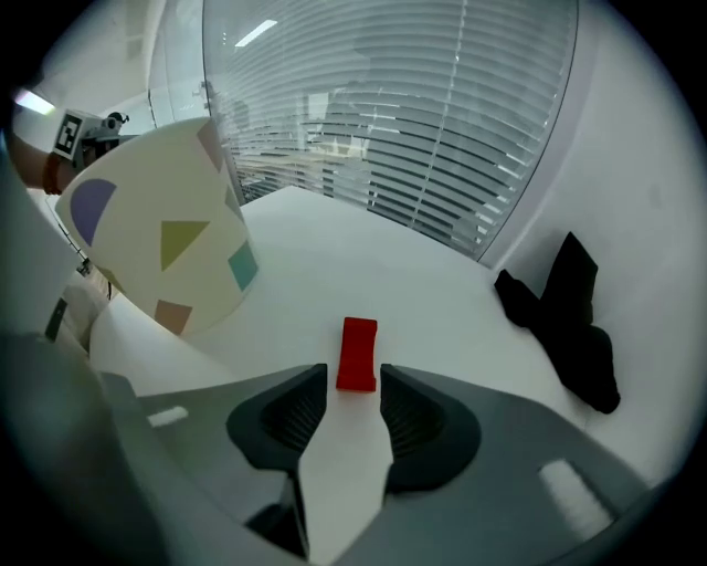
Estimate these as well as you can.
Query: depth of the surface at (414, 296)
I need it in mm. Digits only.
Result: 209
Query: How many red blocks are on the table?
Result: There is one red block on the table.
Query: Kindly provide the distance between the surface at (381, 145) and the red block near (356, 345). I need it in mm. Digits only.
Result: 361
Query: distance from camera to the red block near (356, 345), in mm? Digits only.
Result: 148
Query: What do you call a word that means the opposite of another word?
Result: An antonym
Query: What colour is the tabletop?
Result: White
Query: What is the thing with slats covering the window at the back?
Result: It is a set of window blinds.
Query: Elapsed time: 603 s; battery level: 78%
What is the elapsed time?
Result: 603 s
